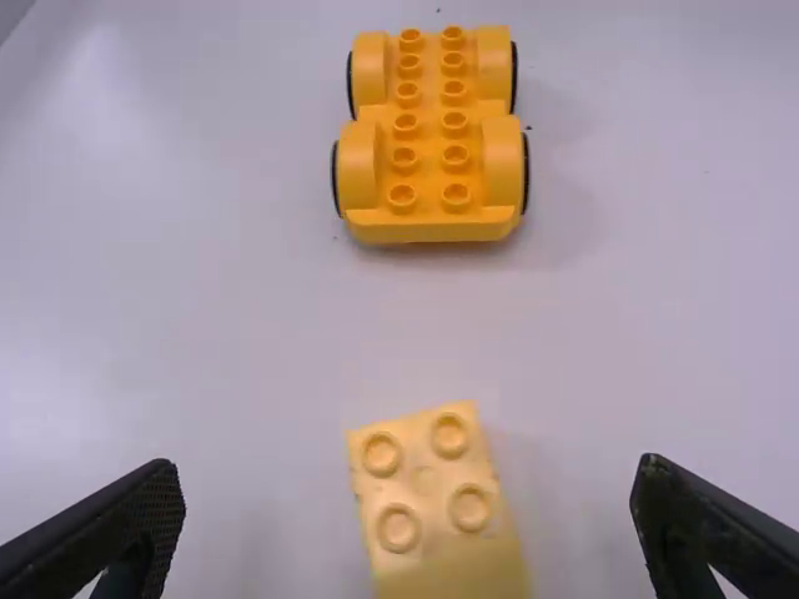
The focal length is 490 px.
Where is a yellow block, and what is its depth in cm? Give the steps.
Position in the image: (440, 535)
Edge pixels: (363, 527), (503, 497)
Size in the image = sqrt((503 - 363)^2 + (527 - 497)^2) = 143 px
True size ≈ 3.1 cm
Distance from the camera = focal length * true size / size in the image = 490 * 3.1 / 143 = 10.6 cm
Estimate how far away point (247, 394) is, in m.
0.146
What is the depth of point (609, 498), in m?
0.123
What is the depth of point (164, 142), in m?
0.205
